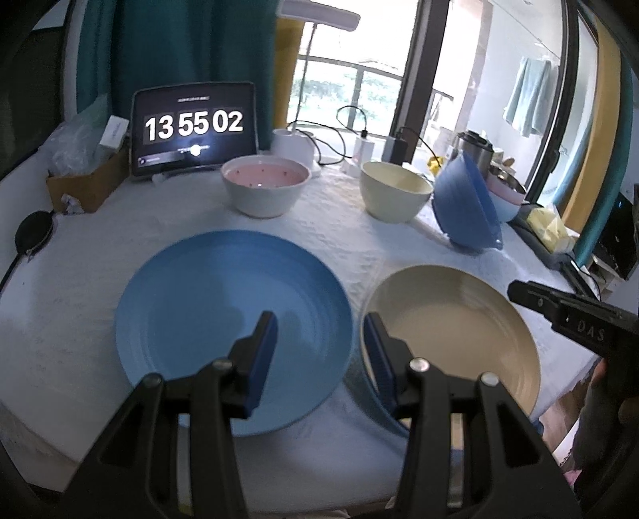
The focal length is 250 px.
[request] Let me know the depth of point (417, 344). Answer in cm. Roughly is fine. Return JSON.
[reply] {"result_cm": 20}
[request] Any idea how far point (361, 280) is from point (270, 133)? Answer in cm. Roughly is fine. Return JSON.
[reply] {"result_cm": 38}
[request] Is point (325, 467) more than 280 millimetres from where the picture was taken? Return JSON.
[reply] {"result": false}
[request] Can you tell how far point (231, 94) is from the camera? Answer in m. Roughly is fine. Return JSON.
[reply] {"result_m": 0.37}
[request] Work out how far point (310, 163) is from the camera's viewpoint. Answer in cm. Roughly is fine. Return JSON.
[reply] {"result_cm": 46}
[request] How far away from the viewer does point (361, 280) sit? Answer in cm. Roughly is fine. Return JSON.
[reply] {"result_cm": 26}
